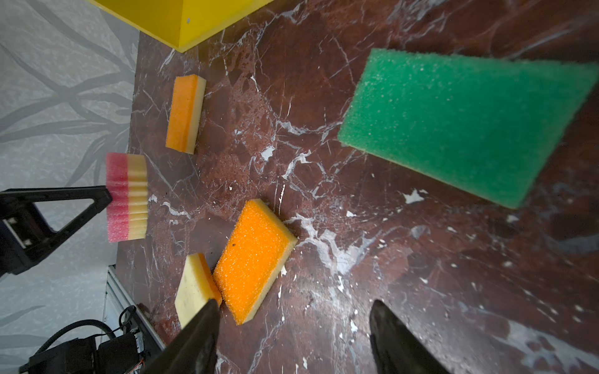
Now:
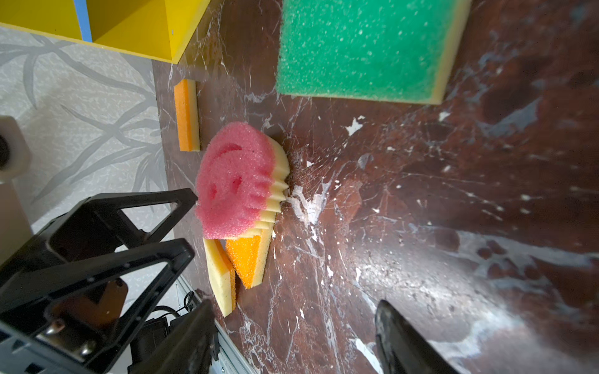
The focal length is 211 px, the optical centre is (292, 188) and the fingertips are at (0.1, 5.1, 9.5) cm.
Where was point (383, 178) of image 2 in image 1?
[437, 253]
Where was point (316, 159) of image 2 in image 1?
[360, 212]
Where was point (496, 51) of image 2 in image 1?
[569, 184]
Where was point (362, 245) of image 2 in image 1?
[401, 310]
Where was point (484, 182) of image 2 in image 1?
[542, 285]
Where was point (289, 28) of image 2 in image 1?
[369, 88]
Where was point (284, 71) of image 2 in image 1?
[352, 124]
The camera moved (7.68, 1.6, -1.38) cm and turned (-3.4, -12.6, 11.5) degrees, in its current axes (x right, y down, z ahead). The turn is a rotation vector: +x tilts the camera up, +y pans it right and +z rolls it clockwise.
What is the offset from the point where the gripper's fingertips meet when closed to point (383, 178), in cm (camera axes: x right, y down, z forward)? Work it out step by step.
Same point in image 1: (437, 253)
Lens distortion: small
Corrected for the turn = (437, 253) rotated by (3.4, 12.6, -11.5) degrees = (528, 211)
Parallax in x = 528 - 383 = 145 px
Pixels from centre = 528 - 292 = 236 px
Depth = (focal length * move right - pixels from centre * move ahead) / parallax = (211 * 7.68 - 236 * (-1.38)) / 145 = (1620.48 - (-325.68)) / 145 = 1946.16 / 145 = 13.4 cm
Right of the camera = (x - centre x) * depth / focal length = (383 - 292) * 13.4 / 211 = 5.8 cm
Down from the camera = (y - centre y) * depth / focal length = (178 - 188) * 13.4 / 211 = -0.6 cm
Offset = (right, down, depth) - fingertips = (5.8, -0.6, 13.4) - (0.1, 5.1, 9.5) = (5.7, -5.7, 3.9) cm
If I closed now, would that point be between the fingertips? no
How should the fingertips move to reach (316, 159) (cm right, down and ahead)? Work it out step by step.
Same point in image 1: (360, 212)
Lens distortion: small
Corrected for the turn = (360, 212) rotated by (3.4, 12.6, -11.5) degrees = (418, 181)
Parallax in x = 418 - 316 = 102 px
Pixels from centre = 418 - 292 = 126 px
Depth = (focal length * move right - pixels from centre * move ahead) / parallax = (211 * 7.68 - 126 * (-1.38)) / 102 = (1620.48 - (-173.88)) / 102 = 1794.36 / 102 = 17.6 cm
Right of the camera = (x - centre x) * depth / focal length = (316 - 292) * 17.6 / 211 = 2.0 cm
Down from the camera = (y - centre y) * depth / focal length = (159 - 188) * 17.6 / 211 = -2.4 cm
Offset = (right, down, depth) - fingertips = (2.0, -2.4, 17.6) - (0.1, 5.1, 9.5) = (1.9, -7.5, 8.1) cm
If I closed now, would that point be between the fingertips? no
